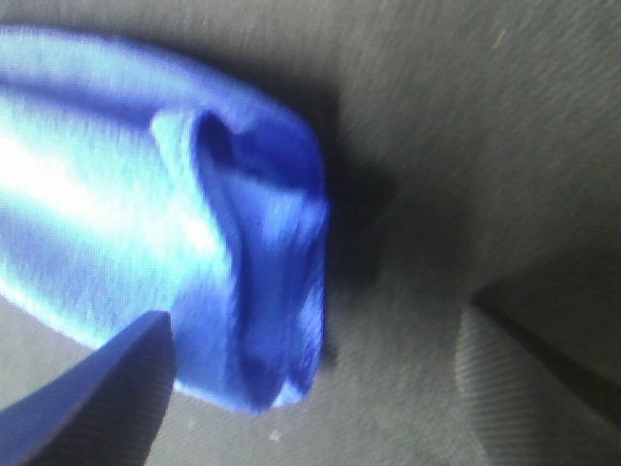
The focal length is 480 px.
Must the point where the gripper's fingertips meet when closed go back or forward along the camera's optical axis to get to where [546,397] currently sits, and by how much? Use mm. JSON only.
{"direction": "back", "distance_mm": 40}

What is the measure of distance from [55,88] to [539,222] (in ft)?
0.458

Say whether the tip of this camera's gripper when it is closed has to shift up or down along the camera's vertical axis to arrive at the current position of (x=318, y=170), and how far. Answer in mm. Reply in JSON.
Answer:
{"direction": "up", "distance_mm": 43}

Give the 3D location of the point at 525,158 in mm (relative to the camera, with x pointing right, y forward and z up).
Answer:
(48, 108, 13)

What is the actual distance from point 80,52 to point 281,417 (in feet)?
0.439

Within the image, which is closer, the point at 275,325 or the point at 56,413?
the point at 56,413

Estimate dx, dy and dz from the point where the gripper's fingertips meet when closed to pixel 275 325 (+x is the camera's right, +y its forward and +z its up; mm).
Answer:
(-9, 5, 3)

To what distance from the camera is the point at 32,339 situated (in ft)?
0.785

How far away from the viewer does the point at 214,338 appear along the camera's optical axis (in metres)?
0.121

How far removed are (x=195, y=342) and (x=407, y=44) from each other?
0.293 feet

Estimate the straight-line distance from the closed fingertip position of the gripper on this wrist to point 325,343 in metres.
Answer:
0.031

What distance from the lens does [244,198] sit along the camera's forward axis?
11.9 centimetres

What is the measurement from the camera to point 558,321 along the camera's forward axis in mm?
115

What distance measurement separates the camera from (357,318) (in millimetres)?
142

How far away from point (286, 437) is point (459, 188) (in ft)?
0.356

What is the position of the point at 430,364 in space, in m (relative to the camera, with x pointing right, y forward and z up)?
(0.033, 0.134, -0.041)

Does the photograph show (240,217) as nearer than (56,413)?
No

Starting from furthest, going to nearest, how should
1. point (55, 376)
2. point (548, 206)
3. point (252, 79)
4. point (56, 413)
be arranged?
point (55, 376) → point (252, 79) → point (548, 206) → point (56, 413)

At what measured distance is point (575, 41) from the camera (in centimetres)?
9.8

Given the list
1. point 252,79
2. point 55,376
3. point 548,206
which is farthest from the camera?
point 55,376

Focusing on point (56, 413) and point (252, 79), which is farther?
point (252, 79)

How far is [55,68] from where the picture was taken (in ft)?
0.487

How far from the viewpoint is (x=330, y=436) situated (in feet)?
0.528

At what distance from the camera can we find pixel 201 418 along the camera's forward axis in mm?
191

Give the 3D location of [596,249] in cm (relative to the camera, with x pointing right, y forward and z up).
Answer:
(6.2, 10.7, -0.7)

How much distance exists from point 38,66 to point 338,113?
96 millimetres
